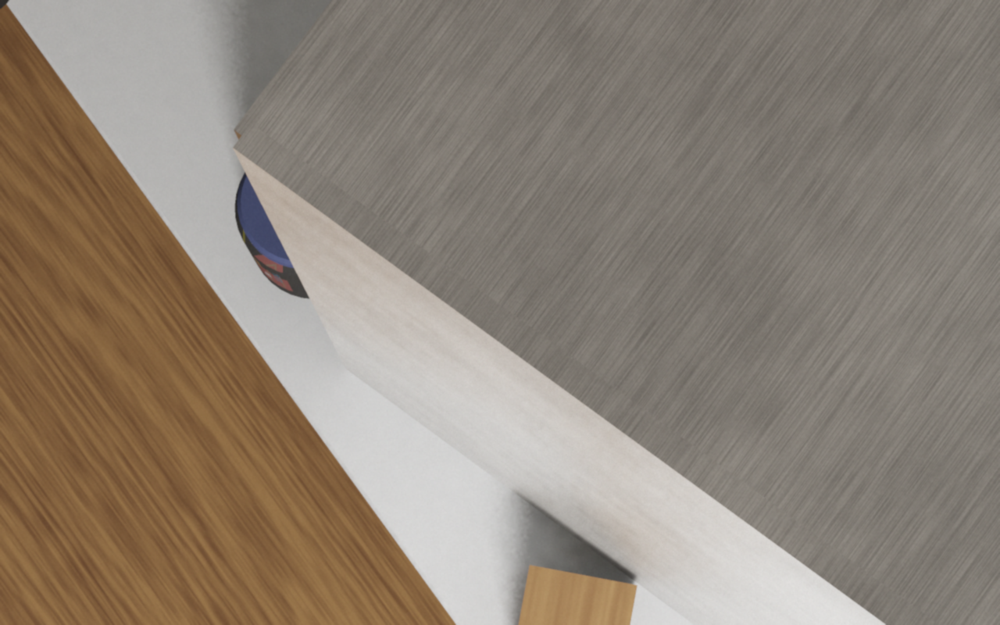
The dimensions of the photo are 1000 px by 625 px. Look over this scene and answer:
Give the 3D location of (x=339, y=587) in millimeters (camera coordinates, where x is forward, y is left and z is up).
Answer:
(2396, 118, -202)

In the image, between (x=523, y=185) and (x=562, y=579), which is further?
(x=562, y=579)

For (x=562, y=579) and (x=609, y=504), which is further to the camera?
(x=562, y=579)

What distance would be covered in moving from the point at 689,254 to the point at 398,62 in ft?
0.379

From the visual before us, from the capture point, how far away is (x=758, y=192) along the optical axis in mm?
1075

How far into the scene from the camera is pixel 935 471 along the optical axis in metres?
1.063

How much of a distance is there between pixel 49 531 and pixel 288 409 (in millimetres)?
197

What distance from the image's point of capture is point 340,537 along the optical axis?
7.876ft

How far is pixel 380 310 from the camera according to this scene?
126.5 centimetres

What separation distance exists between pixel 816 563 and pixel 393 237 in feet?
0.574

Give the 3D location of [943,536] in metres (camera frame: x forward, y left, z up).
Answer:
(1.060, -0.144, -0.073)

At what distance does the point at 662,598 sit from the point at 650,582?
5.3 cm

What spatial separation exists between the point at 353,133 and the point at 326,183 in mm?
19

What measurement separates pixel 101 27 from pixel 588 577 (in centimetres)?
40.3

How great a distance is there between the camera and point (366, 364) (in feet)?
5.257

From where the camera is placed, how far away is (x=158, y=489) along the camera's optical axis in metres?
2.406

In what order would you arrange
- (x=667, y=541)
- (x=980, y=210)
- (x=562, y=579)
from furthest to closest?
(x=562, y=579) → (x=667, y=541) → (x=980, y=210)

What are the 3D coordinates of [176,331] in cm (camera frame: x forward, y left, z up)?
(242.1, 24.0, -1.4)

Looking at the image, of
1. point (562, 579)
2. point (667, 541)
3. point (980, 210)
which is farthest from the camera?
point (562, 579)

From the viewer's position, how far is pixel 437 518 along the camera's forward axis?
1737 mm

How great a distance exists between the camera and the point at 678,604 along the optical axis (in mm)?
1662

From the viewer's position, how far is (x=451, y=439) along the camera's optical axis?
168.5cm

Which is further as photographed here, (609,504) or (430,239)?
(609,504)
